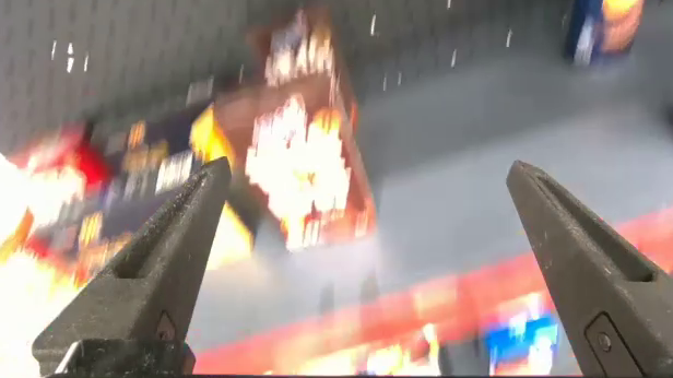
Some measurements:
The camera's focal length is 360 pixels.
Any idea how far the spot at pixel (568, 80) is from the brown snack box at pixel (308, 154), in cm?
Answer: Approximately 32.5 cm
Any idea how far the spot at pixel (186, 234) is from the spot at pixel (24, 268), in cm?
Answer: Approximately 34.4 cm
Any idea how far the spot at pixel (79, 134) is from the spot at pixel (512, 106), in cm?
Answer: Approximately 47.2 cm
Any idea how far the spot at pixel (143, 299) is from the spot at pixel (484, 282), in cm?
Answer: Approximately 25.5 cm
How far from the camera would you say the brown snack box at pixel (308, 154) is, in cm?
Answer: Approximately 26.4 cm
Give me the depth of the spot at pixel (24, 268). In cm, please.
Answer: Approximately 32.2 cm
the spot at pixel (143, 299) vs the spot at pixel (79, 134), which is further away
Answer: The spot at pixel (79, 134)
